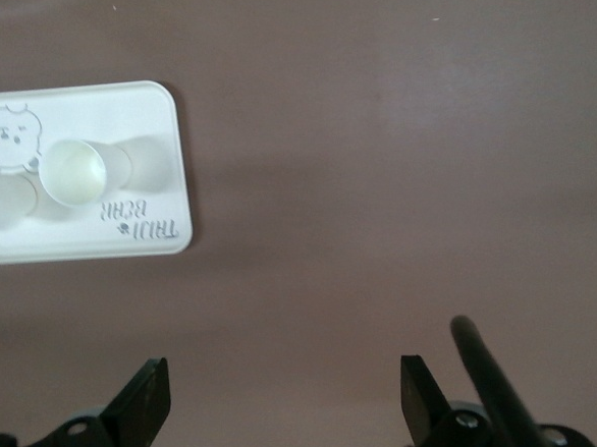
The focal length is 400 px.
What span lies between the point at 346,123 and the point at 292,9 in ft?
0.48

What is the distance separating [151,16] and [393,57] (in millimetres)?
296

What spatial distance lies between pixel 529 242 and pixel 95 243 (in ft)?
1.90

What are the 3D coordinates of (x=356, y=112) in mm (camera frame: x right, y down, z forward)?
(71, -137, 481)

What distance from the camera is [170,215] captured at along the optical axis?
0.53m

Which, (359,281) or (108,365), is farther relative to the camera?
(108,365)

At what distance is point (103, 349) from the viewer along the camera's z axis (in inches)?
22.99

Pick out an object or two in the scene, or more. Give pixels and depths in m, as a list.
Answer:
- tray [104,240]: 0.542 m
- cup [73,171]: 0.465 m

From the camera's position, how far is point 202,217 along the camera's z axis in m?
0.53

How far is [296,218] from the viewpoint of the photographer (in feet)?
1.70

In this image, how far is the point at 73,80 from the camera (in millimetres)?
499

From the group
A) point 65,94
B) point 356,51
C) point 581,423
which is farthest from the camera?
point 581,423

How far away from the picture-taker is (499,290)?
1.697 ft

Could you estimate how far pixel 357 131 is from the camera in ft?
1.59

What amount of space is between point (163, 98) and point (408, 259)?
14.70 inches

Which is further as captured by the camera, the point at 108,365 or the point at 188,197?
the point at 108,365

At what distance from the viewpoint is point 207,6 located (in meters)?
0.47

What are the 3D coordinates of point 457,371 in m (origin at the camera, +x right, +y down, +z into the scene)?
(0.224, 0.208, 0.548)
